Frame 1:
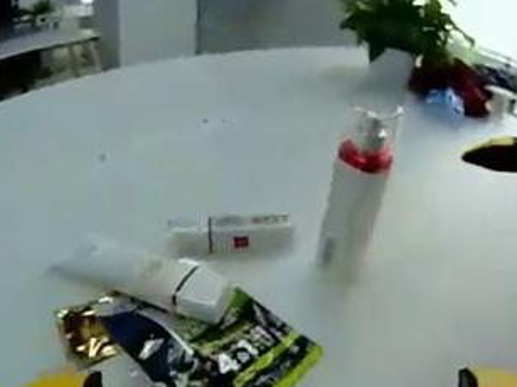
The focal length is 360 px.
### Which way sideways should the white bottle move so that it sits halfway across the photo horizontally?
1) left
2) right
1

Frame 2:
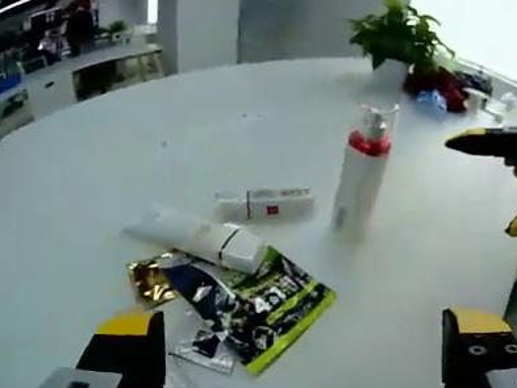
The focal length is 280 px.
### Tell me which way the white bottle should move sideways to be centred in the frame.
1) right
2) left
2

